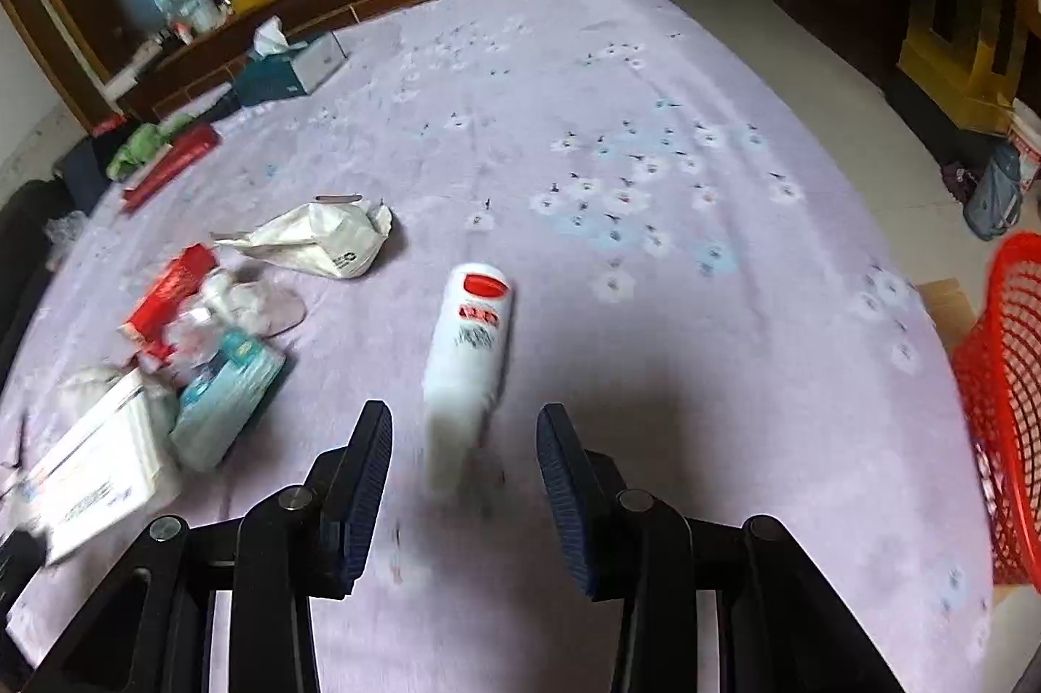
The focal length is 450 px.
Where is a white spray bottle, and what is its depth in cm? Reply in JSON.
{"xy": [471, 353], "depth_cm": 17.1}
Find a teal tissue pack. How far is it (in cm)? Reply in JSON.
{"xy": [231, 397], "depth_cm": 20.0}
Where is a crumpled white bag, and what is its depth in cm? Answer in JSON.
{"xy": [318, 237], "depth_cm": 23.0}
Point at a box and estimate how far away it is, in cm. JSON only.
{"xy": [100, 470], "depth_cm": 11.9}
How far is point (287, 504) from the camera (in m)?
0.075
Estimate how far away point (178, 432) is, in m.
0.193
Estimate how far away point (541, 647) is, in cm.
11.8
